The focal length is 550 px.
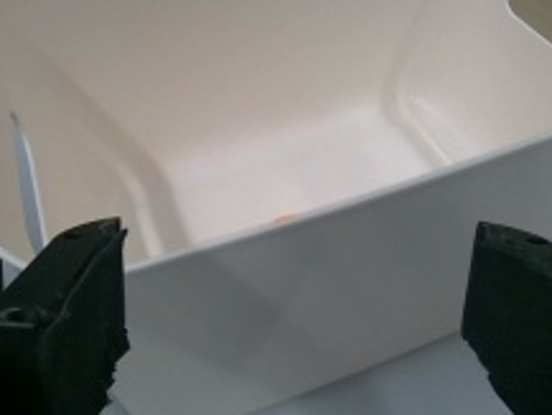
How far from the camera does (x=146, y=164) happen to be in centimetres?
33.2

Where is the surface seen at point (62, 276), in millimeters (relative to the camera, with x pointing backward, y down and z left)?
(-74, 9, 29)

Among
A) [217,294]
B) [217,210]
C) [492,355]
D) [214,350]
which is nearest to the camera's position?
[492,355]

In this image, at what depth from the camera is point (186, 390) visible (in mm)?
202

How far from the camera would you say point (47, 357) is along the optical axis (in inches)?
2.52

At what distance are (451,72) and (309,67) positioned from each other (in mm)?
85

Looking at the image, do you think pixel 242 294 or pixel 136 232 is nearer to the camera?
pixel 242 294

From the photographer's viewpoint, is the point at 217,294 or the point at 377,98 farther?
the point at 377,98

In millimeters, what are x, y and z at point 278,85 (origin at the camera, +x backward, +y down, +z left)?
(-336, -74, -1)

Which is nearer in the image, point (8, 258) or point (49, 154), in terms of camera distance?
point (8, 258)

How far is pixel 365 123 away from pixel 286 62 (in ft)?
0.229

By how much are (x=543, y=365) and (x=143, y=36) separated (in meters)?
0.252

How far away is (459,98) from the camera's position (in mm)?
339

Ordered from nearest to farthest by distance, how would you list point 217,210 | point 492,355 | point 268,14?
1. point 492,355
2. point 268,14
3. point 217,210

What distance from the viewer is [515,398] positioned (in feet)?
0.289

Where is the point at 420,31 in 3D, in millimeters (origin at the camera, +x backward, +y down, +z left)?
(-340, -106, -87)

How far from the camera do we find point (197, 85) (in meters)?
0.315

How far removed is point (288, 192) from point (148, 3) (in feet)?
0.429

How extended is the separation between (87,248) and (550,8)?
19.16 inches

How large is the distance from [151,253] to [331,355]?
12.9 centimetres

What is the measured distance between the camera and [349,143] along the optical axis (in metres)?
0.354

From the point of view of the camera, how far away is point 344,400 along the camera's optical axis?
255 mm

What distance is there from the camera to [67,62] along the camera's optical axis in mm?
268
